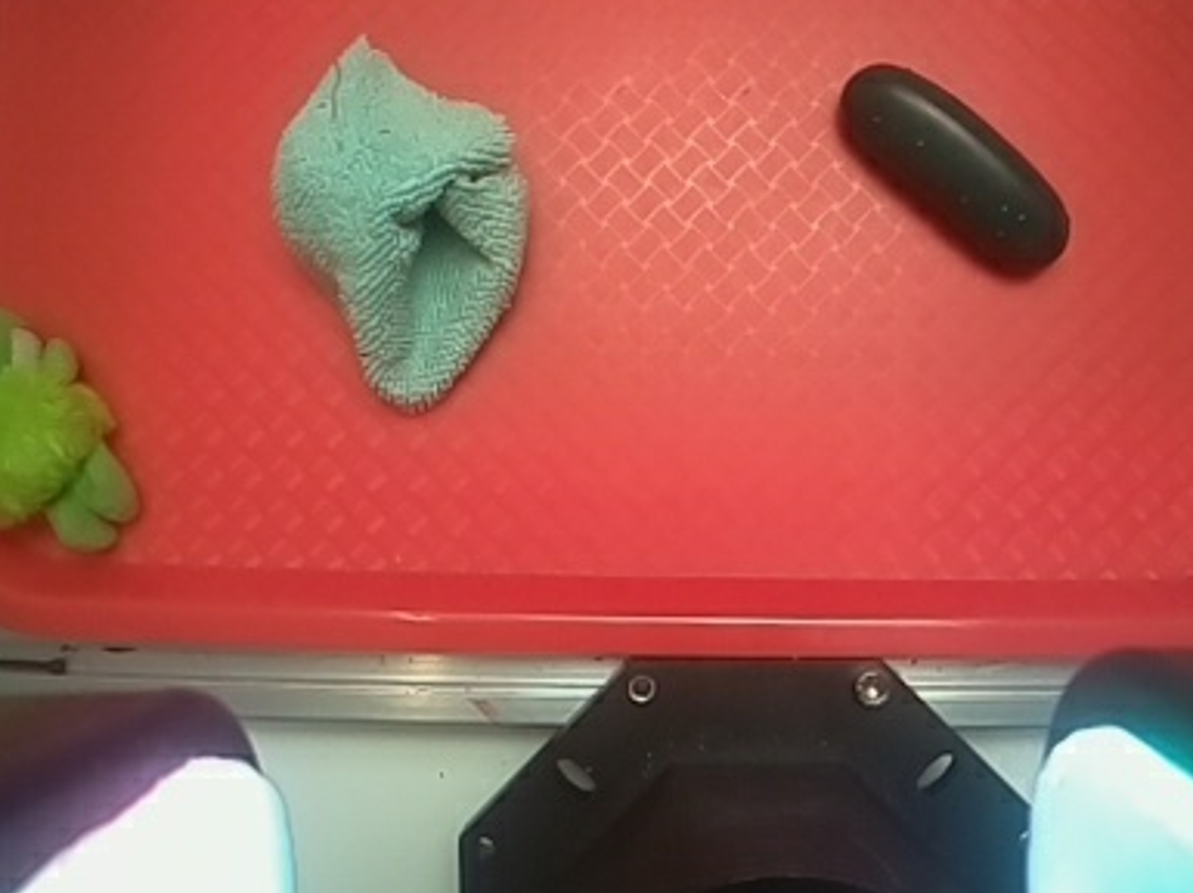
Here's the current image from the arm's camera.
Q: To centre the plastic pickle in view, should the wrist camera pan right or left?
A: right
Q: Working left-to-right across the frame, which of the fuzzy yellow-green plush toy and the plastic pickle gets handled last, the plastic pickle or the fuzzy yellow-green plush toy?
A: the plastic pickle
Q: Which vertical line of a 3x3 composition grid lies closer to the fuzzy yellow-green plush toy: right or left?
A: left
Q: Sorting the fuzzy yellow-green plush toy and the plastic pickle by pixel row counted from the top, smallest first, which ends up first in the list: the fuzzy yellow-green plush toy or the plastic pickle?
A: the plastic pickle
